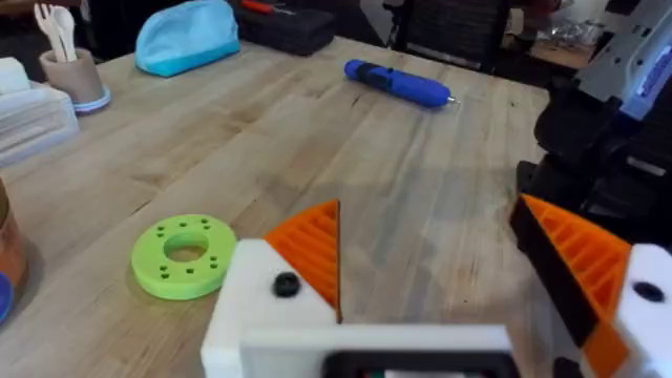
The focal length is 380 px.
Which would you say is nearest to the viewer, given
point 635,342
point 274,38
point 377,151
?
point 635,342

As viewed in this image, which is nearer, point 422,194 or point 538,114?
point 422,194

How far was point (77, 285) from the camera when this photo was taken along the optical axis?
0.31 m

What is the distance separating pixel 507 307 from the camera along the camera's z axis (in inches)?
14.05

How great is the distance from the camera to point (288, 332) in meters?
0.11

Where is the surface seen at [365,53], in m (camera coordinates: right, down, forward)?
(0.077, -0.327, 0.894)

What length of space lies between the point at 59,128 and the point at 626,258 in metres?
0.56

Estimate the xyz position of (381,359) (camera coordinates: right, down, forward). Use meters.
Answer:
(0.012, 0.042, 0.096)

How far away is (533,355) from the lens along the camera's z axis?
0.32 m

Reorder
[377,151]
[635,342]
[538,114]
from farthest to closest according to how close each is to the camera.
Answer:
1. [538,114]
2. [377,151]
3. [635,342]

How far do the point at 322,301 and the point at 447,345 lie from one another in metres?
0.04

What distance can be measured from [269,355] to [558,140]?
15.81 inches

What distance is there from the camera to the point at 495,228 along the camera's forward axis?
44.6 cm

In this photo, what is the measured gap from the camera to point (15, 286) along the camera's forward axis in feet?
0.92

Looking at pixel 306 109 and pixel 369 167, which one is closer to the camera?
pixel 369 167

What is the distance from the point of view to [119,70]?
64.1cm

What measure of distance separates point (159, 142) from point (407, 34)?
1.46m

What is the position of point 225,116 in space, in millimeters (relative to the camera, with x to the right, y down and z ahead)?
(-160, -114, 568)

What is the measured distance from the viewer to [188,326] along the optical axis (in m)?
0.30

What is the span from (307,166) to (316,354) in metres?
0.40

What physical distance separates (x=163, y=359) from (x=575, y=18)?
2193 mm

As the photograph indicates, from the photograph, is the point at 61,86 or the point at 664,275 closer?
the point at 664,275

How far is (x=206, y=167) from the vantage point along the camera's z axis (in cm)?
46.4
